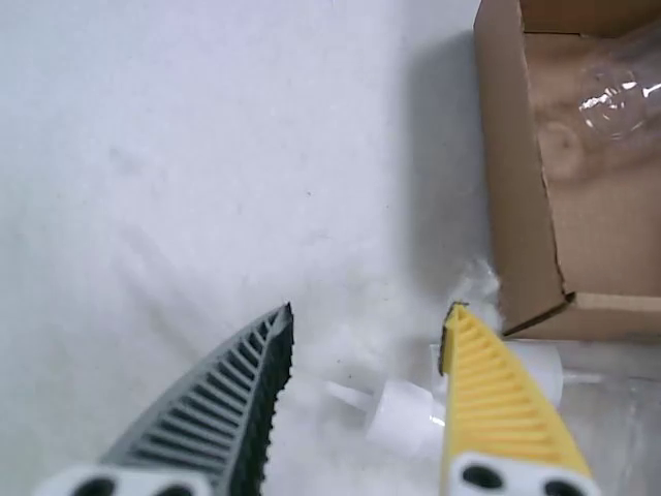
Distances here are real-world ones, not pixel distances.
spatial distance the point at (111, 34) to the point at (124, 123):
65 mm
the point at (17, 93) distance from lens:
260 mm
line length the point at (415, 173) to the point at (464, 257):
50 mm
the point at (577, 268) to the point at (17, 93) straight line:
308 mm
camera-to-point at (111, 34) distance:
274 mm
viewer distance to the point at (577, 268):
216 mm
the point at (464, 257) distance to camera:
220 mm
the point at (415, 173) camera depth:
236 mm
